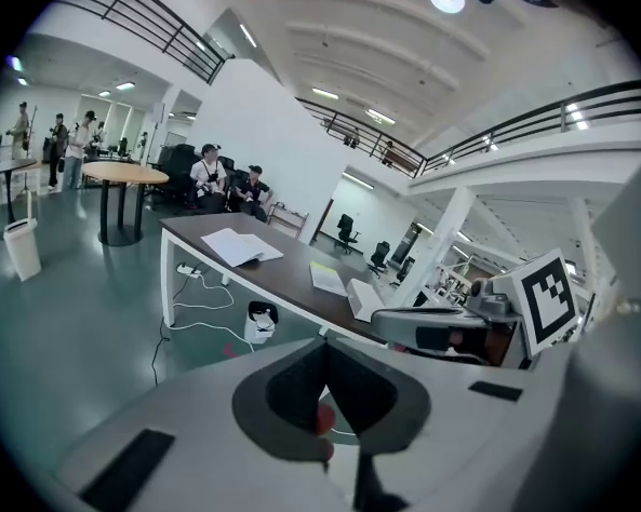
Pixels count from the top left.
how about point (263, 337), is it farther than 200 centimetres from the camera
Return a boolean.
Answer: False
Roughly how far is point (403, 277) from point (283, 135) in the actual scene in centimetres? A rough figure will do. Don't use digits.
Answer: Five hundred thirty-two centimetres
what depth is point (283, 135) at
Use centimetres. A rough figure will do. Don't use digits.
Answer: Two hundred seventy-one centimetres
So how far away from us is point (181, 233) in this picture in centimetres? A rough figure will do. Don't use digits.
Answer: Sixty-two centimetres
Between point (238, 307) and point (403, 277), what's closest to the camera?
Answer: Point (238, 307)
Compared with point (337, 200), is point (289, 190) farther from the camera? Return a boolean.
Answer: False
